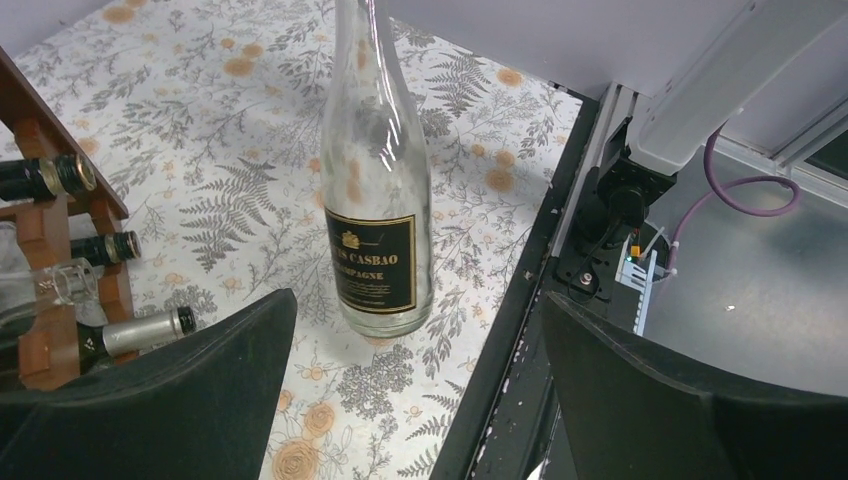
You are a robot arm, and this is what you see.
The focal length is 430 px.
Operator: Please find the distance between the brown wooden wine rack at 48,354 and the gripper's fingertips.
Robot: 268 mm from the fingertips.
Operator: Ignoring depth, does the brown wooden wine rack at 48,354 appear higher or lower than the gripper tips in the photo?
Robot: The brown wooden wine rack at 48,354 is lower in the photo.
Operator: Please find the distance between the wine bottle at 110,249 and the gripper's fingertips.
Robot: 395 mm from the fingertips.
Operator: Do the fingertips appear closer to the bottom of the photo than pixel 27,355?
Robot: No.
